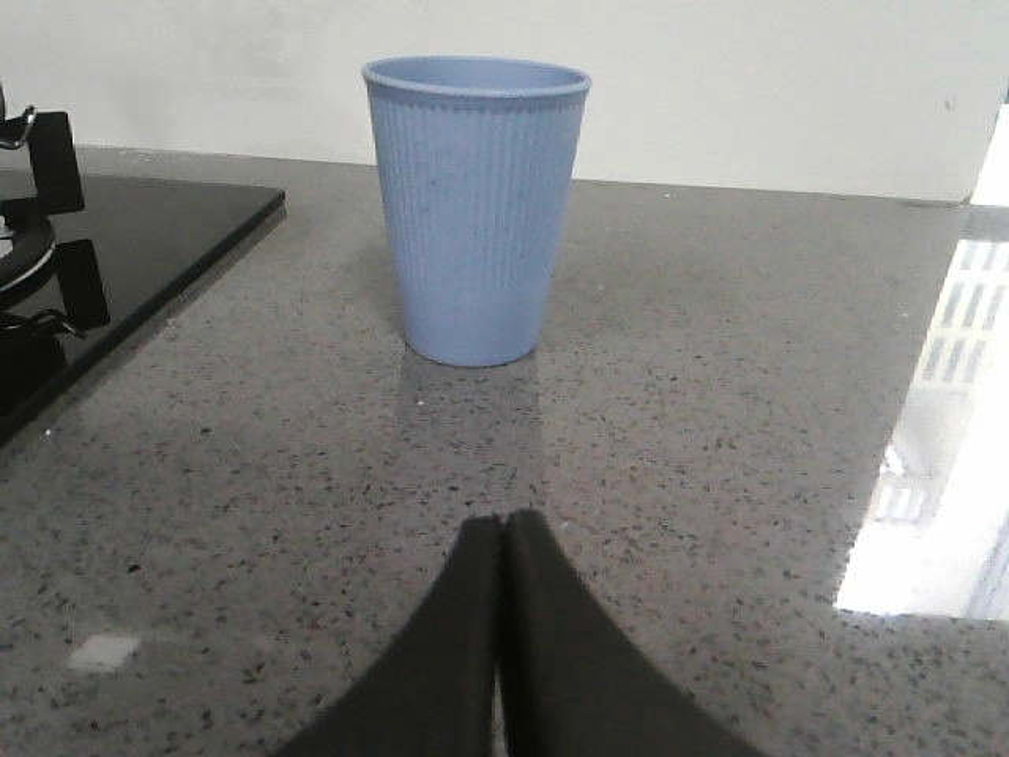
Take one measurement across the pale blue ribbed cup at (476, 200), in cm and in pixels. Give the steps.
True size ≈ 12.2 cm
Opposite edges: (476, 57), (476, 365)
Apparent size = 365 - 57 = 308 px
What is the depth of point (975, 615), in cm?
20.2
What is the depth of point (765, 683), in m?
0.179
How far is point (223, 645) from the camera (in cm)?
18.1
